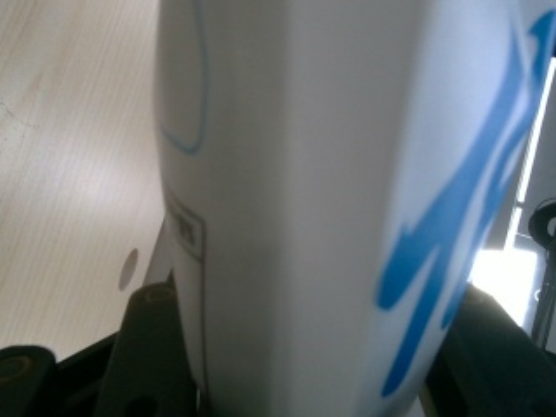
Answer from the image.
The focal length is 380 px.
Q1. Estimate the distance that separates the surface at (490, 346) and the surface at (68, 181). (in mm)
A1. approximately 235 millimetres

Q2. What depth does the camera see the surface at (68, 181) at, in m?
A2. approximately 0.227 metres

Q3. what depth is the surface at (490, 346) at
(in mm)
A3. approximately 67 millimetres

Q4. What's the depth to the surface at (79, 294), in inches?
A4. approximately 11.3 inches

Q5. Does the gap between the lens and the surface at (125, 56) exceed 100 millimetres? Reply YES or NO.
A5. YES

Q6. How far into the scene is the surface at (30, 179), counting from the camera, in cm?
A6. approximately 18.9 centimetres

